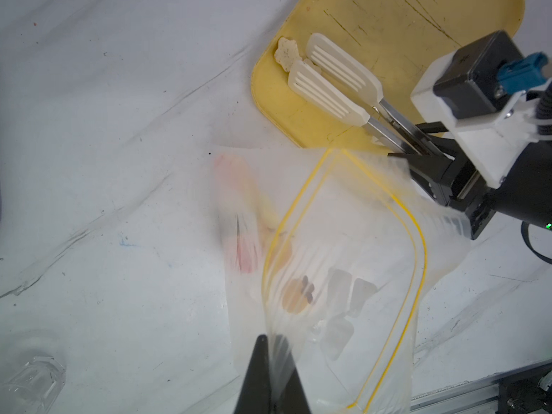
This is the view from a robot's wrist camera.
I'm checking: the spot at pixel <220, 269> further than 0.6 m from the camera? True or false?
false
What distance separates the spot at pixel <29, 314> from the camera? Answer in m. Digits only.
0.235
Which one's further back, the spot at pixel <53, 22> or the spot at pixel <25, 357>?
spot at pixel <25, 357>
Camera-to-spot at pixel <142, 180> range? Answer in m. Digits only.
0.243
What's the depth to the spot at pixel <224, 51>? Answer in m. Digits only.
0.243
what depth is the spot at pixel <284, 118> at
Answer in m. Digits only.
0.266
